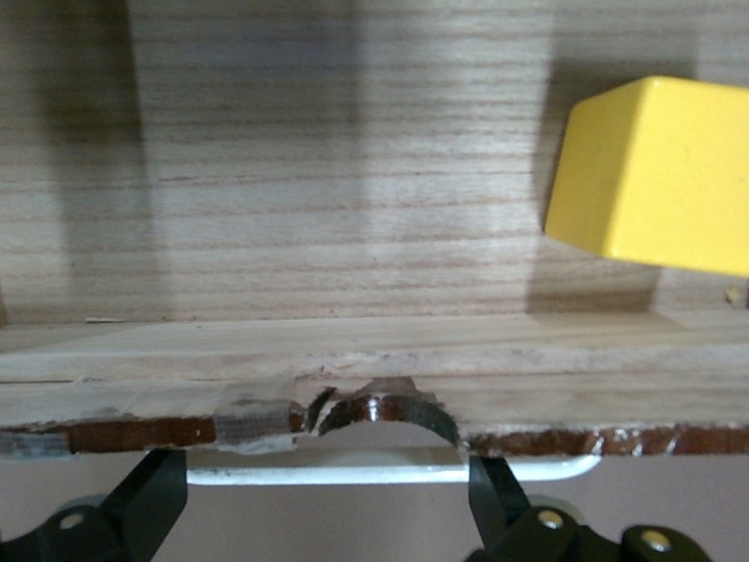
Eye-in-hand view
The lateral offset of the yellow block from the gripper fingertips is 0.092 metres to the right.
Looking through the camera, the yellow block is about 0.132 metres away.
